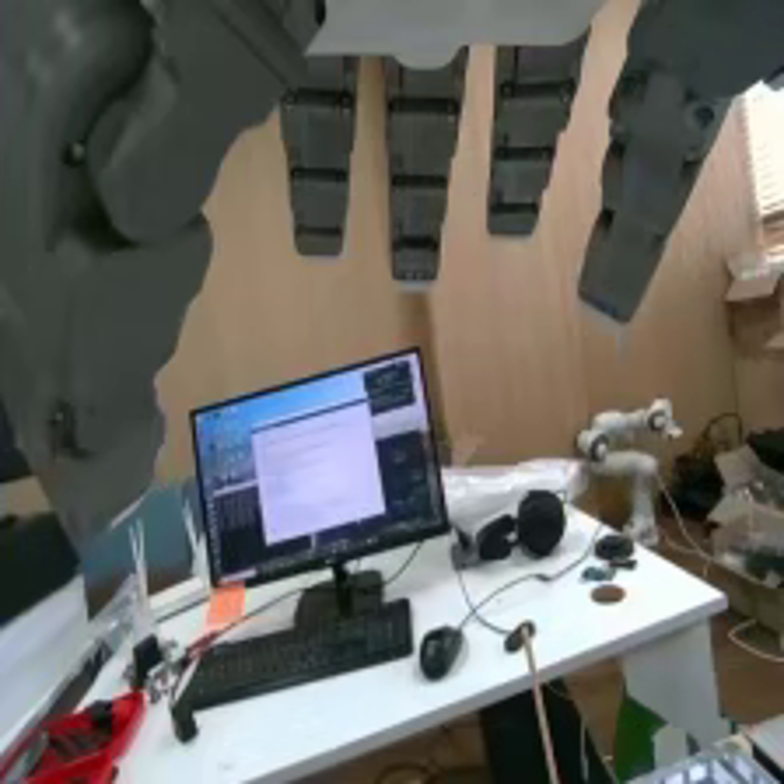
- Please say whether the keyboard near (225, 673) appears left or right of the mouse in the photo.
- left
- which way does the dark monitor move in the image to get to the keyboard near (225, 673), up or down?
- down
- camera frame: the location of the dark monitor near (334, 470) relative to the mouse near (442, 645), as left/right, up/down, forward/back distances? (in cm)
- 21.3 cm to the left, 18.3 cm up, 27.0 cm forward
